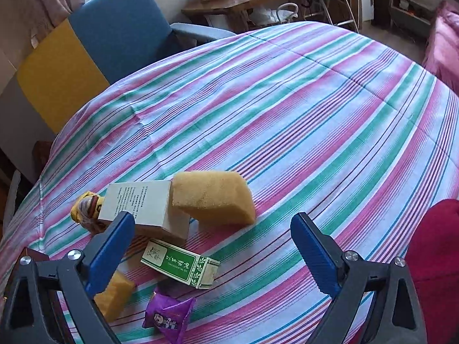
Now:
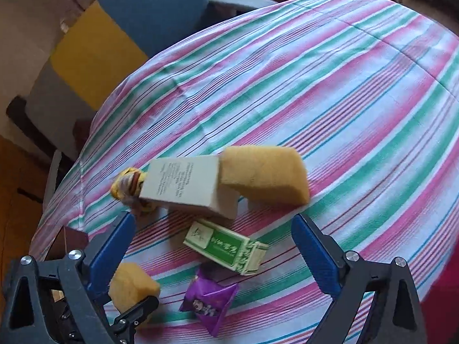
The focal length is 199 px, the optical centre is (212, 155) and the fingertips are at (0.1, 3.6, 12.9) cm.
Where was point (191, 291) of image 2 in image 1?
[151, 307]
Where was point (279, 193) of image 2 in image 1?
[227, 214]
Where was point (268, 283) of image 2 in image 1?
[223, 296]
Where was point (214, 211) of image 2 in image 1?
[166, 231]
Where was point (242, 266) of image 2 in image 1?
[196, 280]
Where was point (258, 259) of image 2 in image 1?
[211, 274]
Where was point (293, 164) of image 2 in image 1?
[238, 187]
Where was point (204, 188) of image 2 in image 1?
[157, 210]
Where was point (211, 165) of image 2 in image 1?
[163, 189]
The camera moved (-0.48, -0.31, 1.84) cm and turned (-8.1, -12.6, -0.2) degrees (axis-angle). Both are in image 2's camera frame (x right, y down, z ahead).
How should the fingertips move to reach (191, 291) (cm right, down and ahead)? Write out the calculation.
Match in image 1: (151, 307)
Lens distortion: too large to triangulate
Depth by eye ≈ 14.4 cm
Right of the camera ≈ -1.8 cm
Down from the camera ≈ 12.0 cm
From the fingertips = (right, down, depth) - fingertips = (-1.8, 12.0, 14.4) - (0.1, 3.6, 12.9) = (-1.9, 8.4, 1.5) cm
Is that point where the fingertips would close? no
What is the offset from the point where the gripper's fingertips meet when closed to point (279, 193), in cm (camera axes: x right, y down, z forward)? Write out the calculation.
Match in image 1: (227, 214)
Lens distortion: too large to triangulate
Depth by eye ≈ 14.9 cm
Right of the camera ≈ 5.4 cm
Down from the camera ≈ 3.0 cm
From the fingertips = (right, down, depth) - fingertips = (5.4, 3.0, 14.9) - (0.1, 3.6, 12.9) = (5.3, -0.6, 2.0) cm
Is that point where the fingertips would close? no
